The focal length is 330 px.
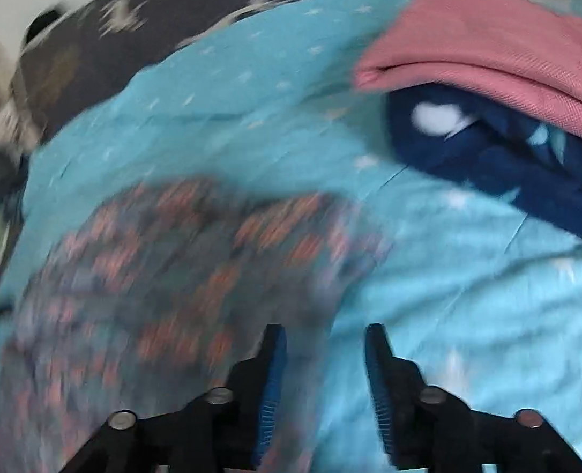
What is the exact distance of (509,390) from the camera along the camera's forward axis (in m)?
0.12

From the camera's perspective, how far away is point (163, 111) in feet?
2.10

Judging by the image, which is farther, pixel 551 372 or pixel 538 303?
pixel 538 303

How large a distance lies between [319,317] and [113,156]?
2.372 ft

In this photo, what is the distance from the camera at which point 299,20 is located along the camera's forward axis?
54.4 cm

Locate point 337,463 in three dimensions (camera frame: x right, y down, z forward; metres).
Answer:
(0.019, 0.105, 0.127)

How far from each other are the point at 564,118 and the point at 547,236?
0.281ft

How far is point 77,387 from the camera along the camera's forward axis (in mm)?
216

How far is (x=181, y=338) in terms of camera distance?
8.06 inches

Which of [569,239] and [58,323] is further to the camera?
[58,323]

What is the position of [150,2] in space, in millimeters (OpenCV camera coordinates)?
(-475, -748, 800)

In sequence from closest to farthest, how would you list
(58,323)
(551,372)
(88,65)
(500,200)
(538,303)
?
1. (551,372)
2. (538,303)
3. (500,200)
4. (58,323)
5. (88,65)

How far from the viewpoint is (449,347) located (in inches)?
5.80

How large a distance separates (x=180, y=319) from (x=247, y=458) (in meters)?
0.16

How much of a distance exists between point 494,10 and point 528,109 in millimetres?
103

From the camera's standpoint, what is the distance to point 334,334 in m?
0.17

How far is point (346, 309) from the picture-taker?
17.7 cm

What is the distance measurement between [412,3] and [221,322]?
0.944 ft

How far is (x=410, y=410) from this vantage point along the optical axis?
6.9 cm

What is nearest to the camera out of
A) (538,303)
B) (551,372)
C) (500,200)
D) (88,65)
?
(551,372)

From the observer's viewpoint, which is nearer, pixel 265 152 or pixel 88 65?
pixel 265 152

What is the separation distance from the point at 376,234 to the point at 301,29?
517 mm

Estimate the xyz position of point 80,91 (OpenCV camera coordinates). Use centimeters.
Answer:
(-78.1, -52.7, 94.3)
